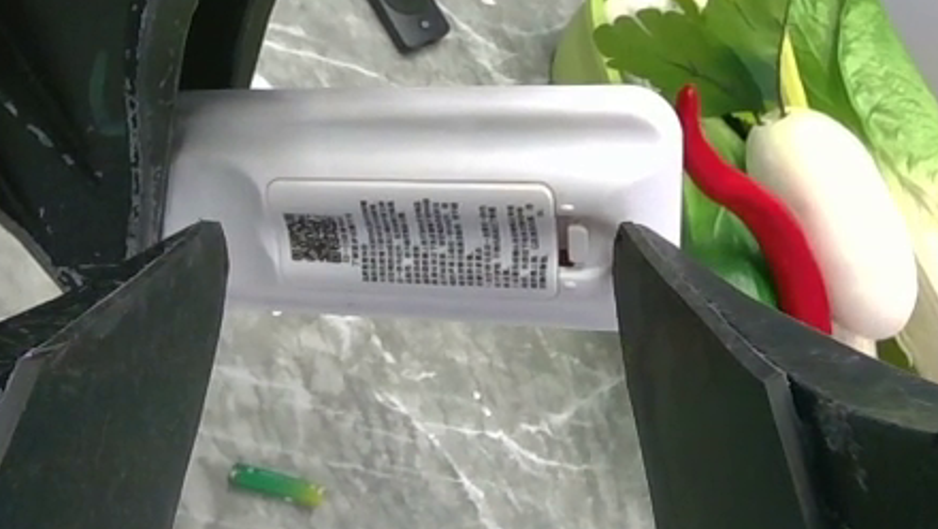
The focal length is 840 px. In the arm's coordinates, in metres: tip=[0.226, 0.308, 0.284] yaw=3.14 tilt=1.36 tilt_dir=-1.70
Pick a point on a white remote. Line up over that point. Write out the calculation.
White remote: pixel (429, 233)
Spot straight below the gripper: (371, 272)
Error right in the picture ≈ 0.006 m
Error up in the picture ≈ 0.005 m
Picture right, in the arm's axes = (cos(yaw), sin(yaw)) = (cos(3.14), sin(3.14)) = (-1.000, 0.002)
Picture up, in the arm's axes = (-sin(yaw), cos(yaw)) = (-0.002, -1.000)
Move = error right * picture right + error up * picture up = 0.006 * (-1.000, 0.002) + 0.005 * (-0.002, -1.000) = (-0.006, -0.005) m
Goal = tip + move = (0.226, 0.308) + (-0.006, -0.005) = (0.220, 0.303) m
Distance to move = sqrt((-0.006)^2 + (-0.005)^2) = 0.008 m
Lined up before moving (within 0.02 m)? 0.008 < 0.02, so yes
